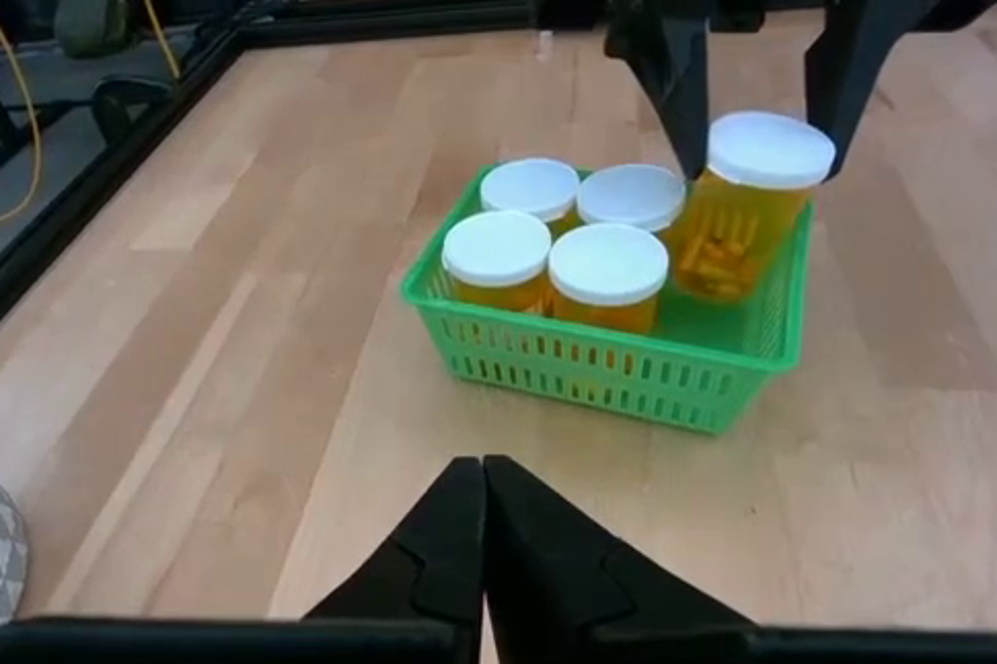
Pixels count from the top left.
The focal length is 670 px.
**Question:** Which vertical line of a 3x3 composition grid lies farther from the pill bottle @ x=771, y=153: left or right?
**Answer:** Left

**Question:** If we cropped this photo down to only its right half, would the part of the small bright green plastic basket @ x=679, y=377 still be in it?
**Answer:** Yes

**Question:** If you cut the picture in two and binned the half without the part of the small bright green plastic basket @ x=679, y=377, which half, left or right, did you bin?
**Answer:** Left

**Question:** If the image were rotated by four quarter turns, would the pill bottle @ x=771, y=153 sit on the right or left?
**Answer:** Right

